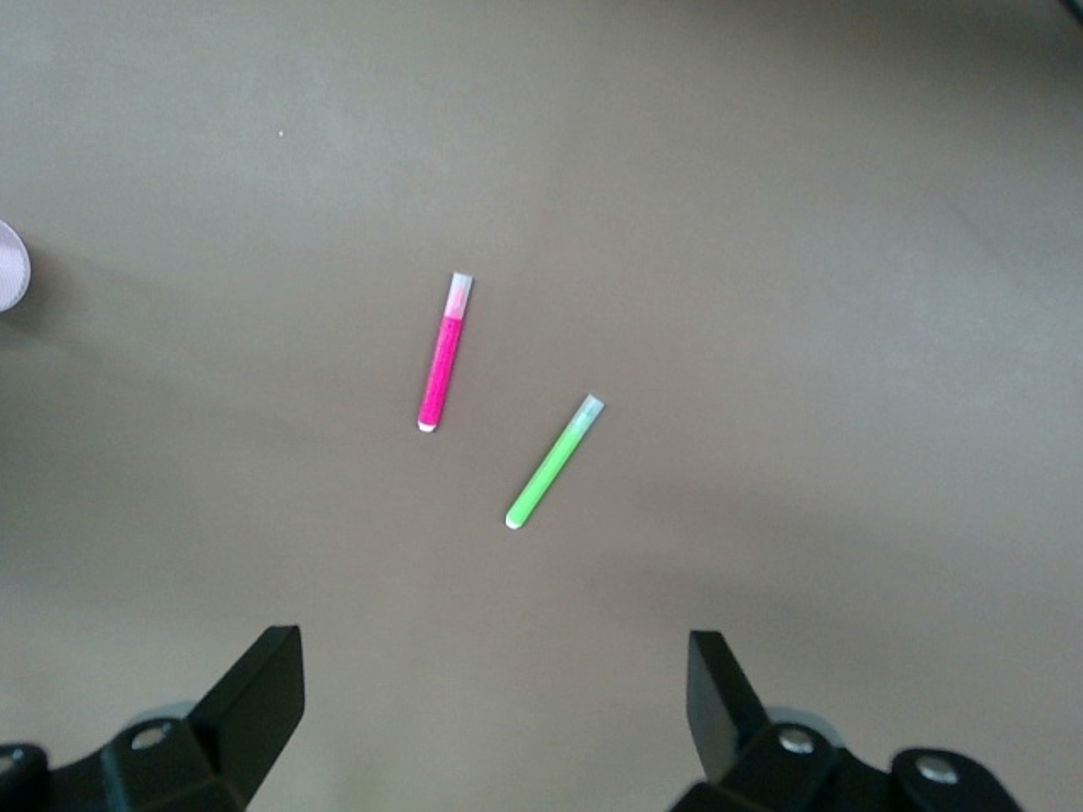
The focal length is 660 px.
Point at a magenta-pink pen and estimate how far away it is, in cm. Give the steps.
Position in the image: (430, 413)
Endpoints: (426, 430), (463, 275)
Apparent span = sqrt((463 - 426)^2 + (430 - 275)^2) = 159 px
Real span ≈ 13.2 cm
Depth = focal length * real span / apparent span = 660 * 13.2 / 159 = 54.8 cm
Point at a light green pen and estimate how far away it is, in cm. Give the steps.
Position in the image: (569, 438)
Endpoints: (509, 527), (597, 399)
Apparent span = sqrt((597 - 509)^2 + (527 - 399)^2) = 155 px
Real span ≈ 13.3 cm
Depth = focal length * real span / apparent span = 660 * 13.3 / 155 = 56.6 cm
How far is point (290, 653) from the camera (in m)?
0.14
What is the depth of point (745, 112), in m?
0.51
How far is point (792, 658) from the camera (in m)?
0.58
